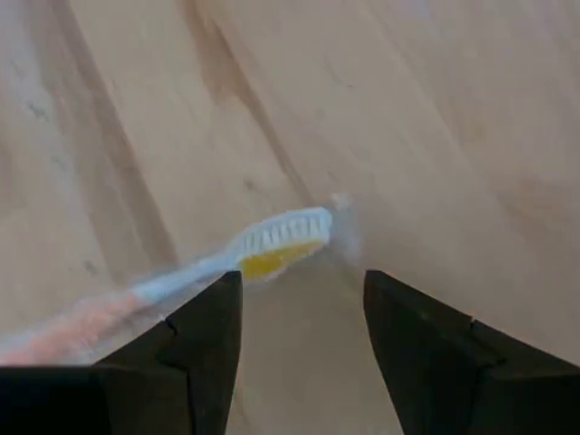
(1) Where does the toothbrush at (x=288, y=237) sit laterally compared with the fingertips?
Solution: Left 0.3 centimetres
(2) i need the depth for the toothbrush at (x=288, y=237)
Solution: Roughly 12.0 centimetres
